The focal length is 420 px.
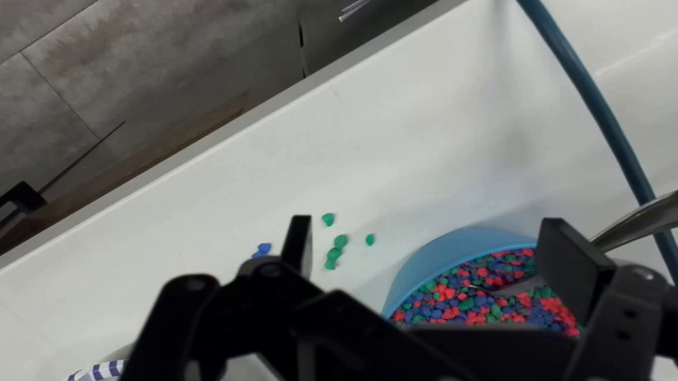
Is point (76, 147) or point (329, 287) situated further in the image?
point (76, 147)

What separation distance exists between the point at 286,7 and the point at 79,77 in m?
0.534

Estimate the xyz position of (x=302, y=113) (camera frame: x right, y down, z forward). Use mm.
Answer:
(-22, -46, 250)

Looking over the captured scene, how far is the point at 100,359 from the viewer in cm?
31.9

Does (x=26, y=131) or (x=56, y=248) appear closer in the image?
(x=56, y=248)

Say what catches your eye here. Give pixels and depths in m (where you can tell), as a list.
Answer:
- teal cable [595, 105]
- white countertop [410, 127]: 0.260 m
- metal utensil [656, 213]: 0.198 m
- blue bowl [462, 244]: 0.260 m

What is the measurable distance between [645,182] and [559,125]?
0.214 ft

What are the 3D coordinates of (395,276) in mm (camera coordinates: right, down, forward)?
(42, 64, 311)

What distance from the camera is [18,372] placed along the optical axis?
0.316 m

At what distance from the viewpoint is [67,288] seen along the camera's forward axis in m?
0.288

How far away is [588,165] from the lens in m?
0.284

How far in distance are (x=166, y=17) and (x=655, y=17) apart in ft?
3.280

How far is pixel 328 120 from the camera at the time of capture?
0.253m

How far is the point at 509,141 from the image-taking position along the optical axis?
271 mm

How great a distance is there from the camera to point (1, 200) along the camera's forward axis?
0.547 metres

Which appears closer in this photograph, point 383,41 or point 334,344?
point 334,344

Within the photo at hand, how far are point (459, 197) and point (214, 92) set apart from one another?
0.917 meters

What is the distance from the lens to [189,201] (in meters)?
0.268
